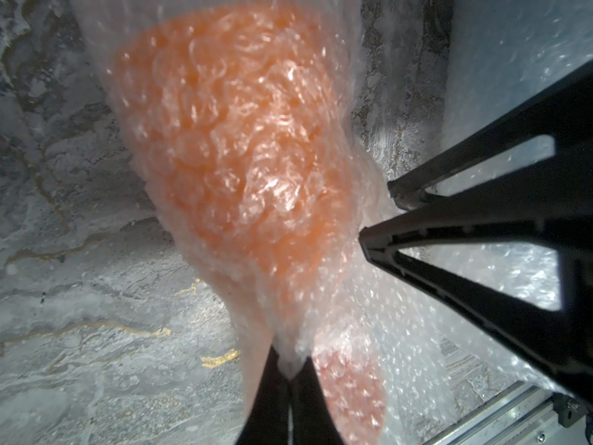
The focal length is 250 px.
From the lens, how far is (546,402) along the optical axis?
296mm

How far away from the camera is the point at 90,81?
121 millimetres

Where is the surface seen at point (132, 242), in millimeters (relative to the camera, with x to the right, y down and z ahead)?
(-93, 10, 140)

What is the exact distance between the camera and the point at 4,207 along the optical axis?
4.75 inches

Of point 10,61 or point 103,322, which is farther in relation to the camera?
point 103,322

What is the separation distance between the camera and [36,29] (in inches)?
4.38

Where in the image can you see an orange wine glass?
(245, 162)

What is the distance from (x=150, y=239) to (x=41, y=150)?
64 mm

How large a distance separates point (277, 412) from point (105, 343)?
136 millimetres

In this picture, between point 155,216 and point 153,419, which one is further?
point 153,419

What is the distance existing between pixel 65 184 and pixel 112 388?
11.5cm

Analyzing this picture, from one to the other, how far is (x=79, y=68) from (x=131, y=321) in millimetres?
130

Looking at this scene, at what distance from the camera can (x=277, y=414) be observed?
0.06m

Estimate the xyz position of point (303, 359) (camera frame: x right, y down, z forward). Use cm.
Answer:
(0.2, 4.1, 8.1)

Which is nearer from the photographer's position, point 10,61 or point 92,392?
point 10,61

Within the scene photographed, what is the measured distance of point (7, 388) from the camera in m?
0.14

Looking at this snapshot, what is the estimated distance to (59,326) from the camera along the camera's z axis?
13.7cm

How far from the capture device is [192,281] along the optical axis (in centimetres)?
15.4
